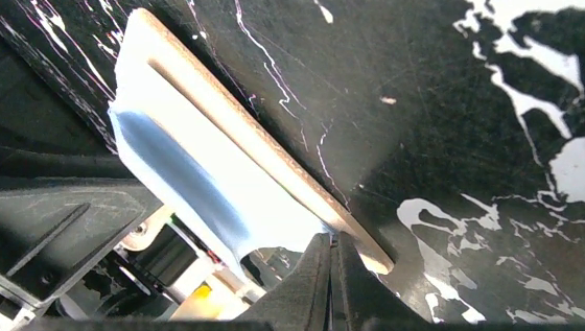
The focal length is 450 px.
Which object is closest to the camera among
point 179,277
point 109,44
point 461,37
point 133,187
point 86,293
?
point 461,37

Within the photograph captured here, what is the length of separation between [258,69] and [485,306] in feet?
0.279

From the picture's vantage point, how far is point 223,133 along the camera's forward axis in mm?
140

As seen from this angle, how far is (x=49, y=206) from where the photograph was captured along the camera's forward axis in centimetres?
22.9

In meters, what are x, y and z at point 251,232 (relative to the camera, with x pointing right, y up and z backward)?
(-0.018, -0.030, -0.206)

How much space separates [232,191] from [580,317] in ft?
0.417

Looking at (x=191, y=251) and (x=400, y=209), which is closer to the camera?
(x=400, y=209)

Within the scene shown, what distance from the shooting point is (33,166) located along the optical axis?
24.2 centimetres

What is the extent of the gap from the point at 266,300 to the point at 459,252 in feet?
0.155

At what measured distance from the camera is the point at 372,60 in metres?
0.073

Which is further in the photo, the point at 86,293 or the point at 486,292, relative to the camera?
the point at 86,293

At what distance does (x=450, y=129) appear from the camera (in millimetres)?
72

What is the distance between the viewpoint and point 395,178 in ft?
0.320

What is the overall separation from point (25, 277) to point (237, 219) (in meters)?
0.113

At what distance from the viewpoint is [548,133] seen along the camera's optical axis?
58 mm

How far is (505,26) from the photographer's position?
51 mm

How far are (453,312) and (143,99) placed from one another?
126 millimetres

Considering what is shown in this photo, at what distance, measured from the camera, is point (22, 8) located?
243mm

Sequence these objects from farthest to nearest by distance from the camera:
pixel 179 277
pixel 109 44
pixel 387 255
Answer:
pixel 179 277 → pixel 109 44 → pixel 387 255

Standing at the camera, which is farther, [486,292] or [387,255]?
[387,255]

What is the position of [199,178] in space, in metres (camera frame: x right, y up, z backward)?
(-0.038, -0.005, -0.192)

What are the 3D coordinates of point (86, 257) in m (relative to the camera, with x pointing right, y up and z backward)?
(-0.105, -0.048, -0.242)

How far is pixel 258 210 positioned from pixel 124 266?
308mm
